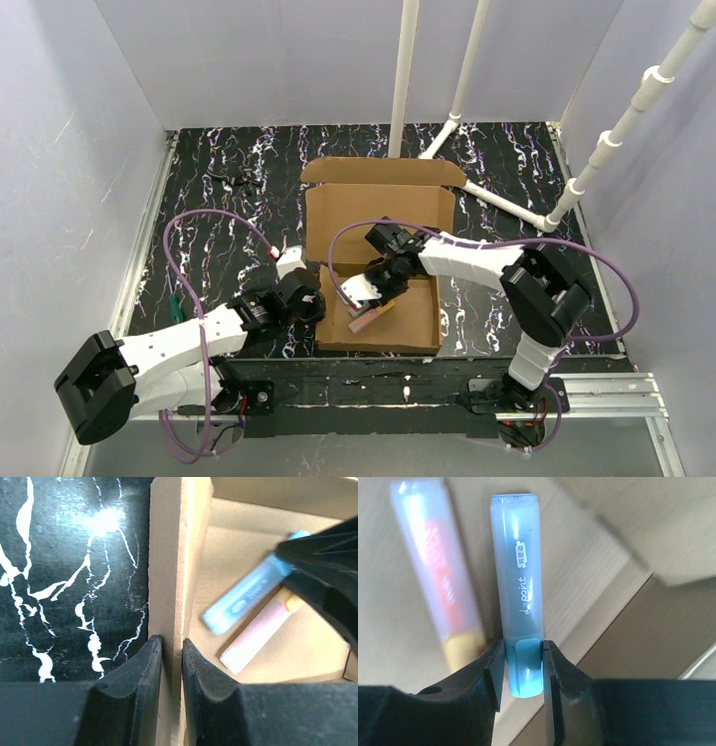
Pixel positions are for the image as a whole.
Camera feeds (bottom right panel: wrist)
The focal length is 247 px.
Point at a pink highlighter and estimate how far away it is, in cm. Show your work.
Location: (441, 585)
Edges: (418, 578), (466, 565)
Size in pixels = √((466 − 418)² + (578 − 565)²) = 50 px
Actual size ≈ 2.4 cm
Depth = focal length × actual size ÷ size in pixels = 247 × 2.4 ÷ 50 = 11.9 cm
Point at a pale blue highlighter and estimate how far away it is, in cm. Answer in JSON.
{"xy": [518, 579], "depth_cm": 12.1}
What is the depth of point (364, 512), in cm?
11.3
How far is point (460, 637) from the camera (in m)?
0.131
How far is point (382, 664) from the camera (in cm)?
14.3
